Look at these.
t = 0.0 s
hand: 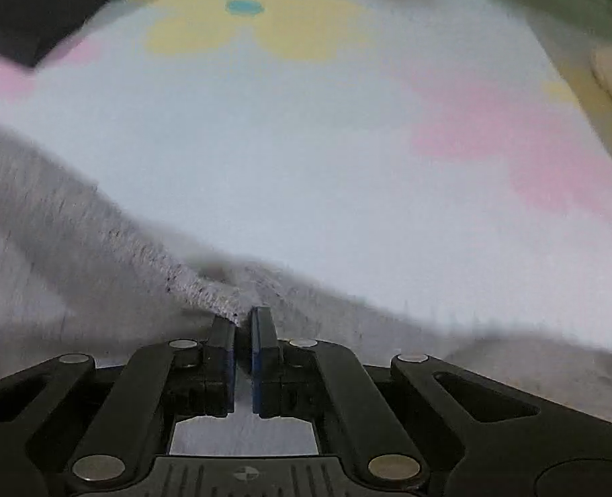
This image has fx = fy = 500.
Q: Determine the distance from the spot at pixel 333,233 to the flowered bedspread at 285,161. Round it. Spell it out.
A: Eight centimetres
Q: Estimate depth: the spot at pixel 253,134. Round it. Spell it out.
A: Forty-five centimetres
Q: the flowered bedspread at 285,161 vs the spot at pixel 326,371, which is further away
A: The flowered bedspread at 285,161
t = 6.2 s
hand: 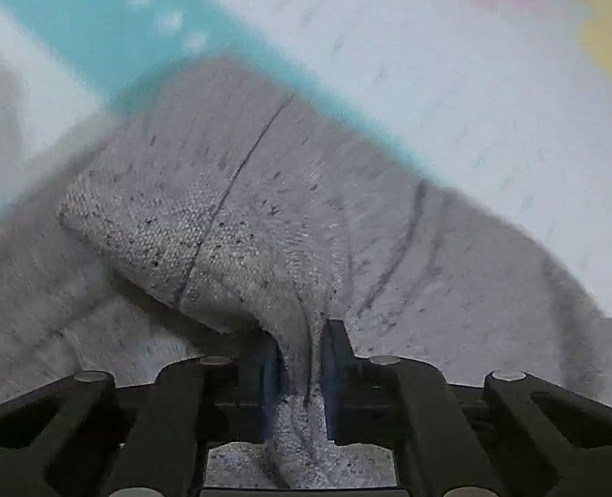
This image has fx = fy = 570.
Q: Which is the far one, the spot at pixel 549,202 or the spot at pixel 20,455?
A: The spot at pixel 549,202
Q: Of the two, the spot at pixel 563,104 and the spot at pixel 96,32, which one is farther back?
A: The spot at pixel 563,104
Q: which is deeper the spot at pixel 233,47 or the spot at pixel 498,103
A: The spot at pixel 498,103
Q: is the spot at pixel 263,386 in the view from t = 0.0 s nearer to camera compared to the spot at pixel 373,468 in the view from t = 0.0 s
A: No
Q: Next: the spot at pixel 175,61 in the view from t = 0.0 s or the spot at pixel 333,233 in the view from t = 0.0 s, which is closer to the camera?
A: The spot at pixel 333,233 in the view from t = 0.0 s
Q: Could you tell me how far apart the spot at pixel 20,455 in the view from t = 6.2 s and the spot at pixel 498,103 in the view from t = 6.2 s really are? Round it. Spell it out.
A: Thirty-eight centimetres
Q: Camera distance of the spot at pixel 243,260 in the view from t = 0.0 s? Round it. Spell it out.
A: Thirty-seven centimetres
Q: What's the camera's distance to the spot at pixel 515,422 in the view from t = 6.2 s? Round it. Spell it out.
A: Eight centimetres
